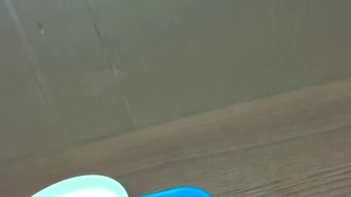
Seen from the camera, the spot at pixel 155,31 lies at a depth of 59 cm.
Between the spot at pixel 222,160 and the spot at pixel 204,41, the one closer to the camera is the spot at pixel 222,160.
The spot at pixel 239,39 lies at roughly 59 cm from the camera.
The depth at the spot at pixel 68,79 is 63 cm.
Of the spot at pixel 238,163 and the spot at pixel 179,74, the camera is farther from the spot at pixel 179,74.
The direct distance between the spot at pixel 222,160 and the spot at pixel 238,163 works out to 3 cm.
Straight-line distance, the spot at pixel 68,79 to the spot at pixel 179,74: 21 cm.
